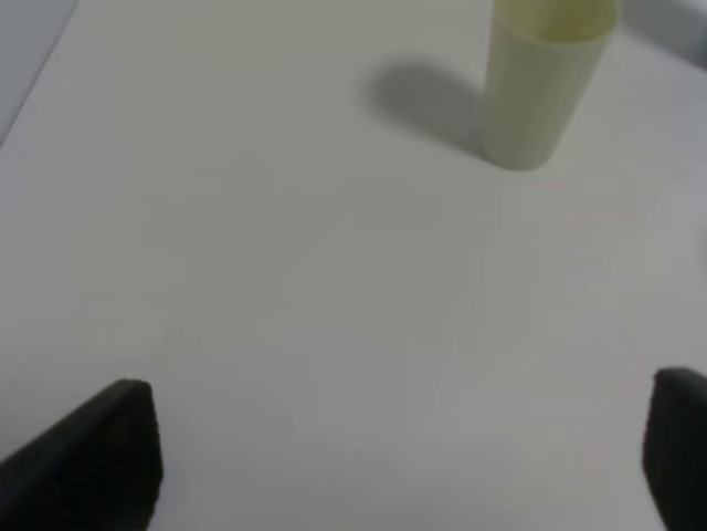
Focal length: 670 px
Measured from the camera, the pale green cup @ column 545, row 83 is 32.3 cm away.
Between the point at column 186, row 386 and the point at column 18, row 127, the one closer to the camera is the point at column 186, row 386.
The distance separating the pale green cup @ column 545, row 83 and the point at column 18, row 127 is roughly 31.2 cm.
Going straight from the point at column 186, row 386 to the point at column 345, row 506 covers 9.3 cm.
